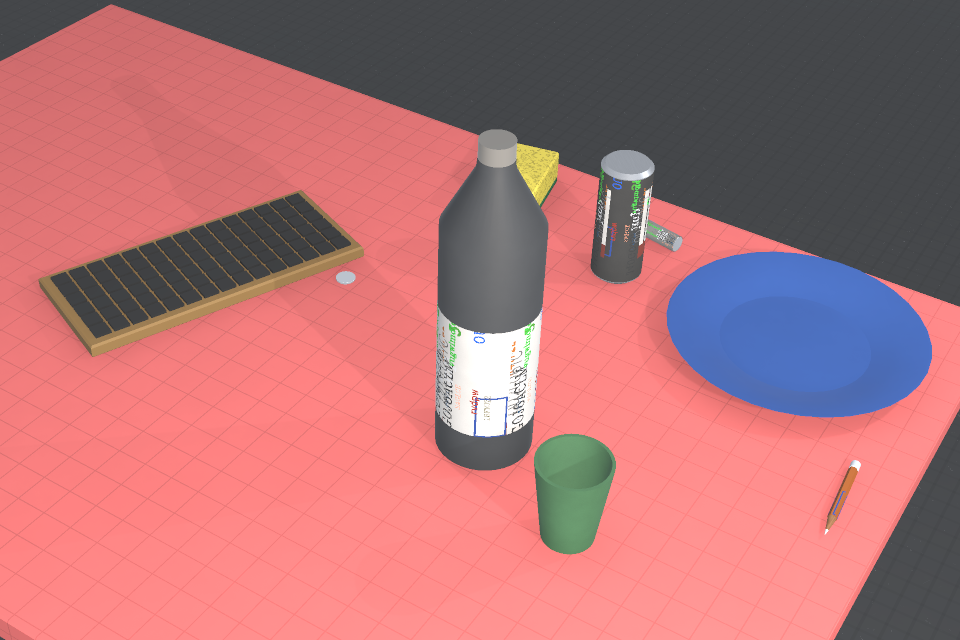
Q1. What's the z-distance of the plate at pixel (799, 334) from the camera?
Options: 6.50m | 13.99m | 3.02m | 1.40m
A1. 1.40m

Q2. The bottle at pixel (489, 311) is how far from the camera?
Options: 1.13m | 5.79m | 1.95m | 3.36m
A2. 1.13m

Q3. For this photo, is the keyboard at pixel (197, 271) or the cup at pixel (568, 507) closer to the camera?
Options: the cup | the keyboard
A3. the cup

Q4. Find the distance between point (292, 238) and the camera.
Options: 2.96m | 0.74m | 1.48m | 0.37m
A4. 1.48m

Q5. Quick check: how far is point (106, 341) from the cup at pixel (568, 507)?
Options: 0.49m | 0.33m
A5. 0.49m

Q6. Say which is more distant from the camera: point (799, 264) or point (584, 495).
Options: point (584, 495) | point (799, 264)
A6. point (799, 264)

